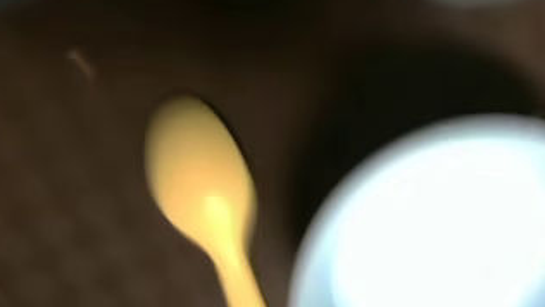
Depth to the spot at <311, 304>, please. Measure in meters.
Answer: about 0.189 m
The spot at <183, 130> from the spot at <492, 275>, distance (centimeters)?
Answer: about 12.3 cm
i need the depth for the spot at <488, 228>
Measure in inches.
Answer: about 7.6 in
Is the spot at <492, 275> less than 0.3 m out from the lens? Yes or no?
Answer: yes
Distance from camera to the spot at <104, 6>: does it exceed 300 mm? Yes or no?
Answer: no
